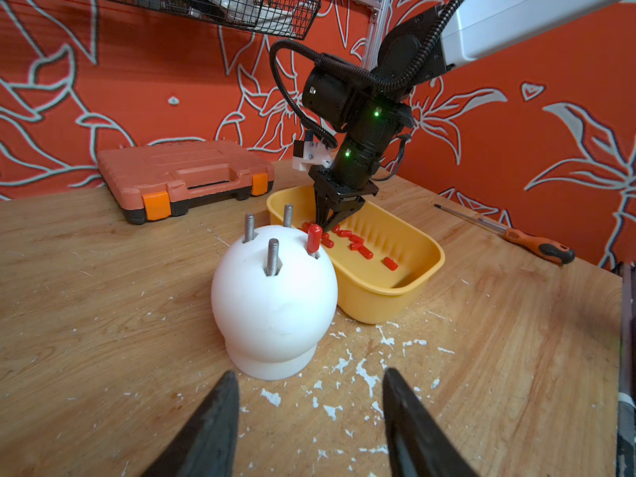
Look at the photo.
How far apart, point to point, are the surface at (26, 348) and the surface at (204, 356)? Use a full sentence.

The straight-line distance between the surface at (26, 348) and the surface at (204, 356) is 6.1 in.

in the picture how much farther away the surface at (204, 356) is than the surface at (235, 258)
Use a full sentence.

From the viewpoint, the surface at (204, 356) is farther than the surface at (235, 258) by approximately 1.7 in.

Please tell me the depth of the surface at (590, 400) as seen from the camera. Use a full sentence.

Looking through the camera, the surface at (590, 400) is about 11.7 in away.

